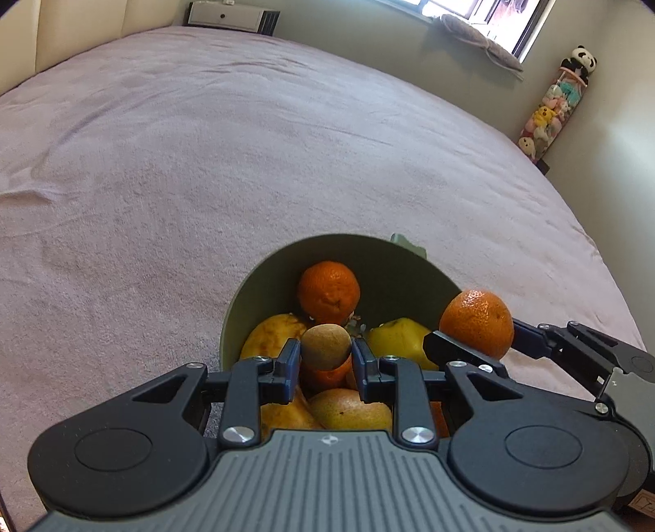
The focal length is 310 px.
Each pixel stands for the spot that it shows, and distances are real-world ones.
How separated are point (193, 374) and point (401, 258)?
0.182m

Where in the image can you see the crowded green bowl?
(262, 278)

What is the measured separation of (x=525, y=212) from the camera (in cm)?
62.8

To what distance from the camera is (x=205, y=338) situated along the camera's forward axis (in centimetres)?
20.9

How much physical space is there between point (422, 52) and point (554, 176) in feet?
4.358

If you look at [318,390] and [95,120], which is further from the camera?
[95,120]

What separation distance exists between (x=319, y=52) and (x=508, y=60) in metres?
1.453

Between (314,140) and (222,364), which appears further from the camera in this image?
(314,140)

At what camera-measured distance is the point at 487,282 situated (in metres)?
0.370

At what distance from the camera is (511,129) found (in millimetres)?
1911

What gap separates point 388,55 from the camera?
164.1cm

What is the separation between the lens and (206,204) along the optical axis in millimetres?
293

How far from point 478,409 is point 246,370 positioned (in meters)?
0.072

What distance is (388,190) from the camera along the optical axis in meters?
0.432

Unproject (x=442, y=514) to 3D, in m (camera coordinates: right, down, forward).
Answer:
(0.020, 0.042, 0.038)

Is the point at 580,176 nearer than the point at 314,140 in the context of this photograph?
No

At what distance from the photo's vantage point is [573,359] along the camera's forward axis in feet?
0.412

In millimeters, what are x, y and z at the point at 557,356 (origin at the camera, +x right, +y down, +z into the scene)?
(133, 48, 137)

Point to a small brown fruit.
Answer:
[326,346]
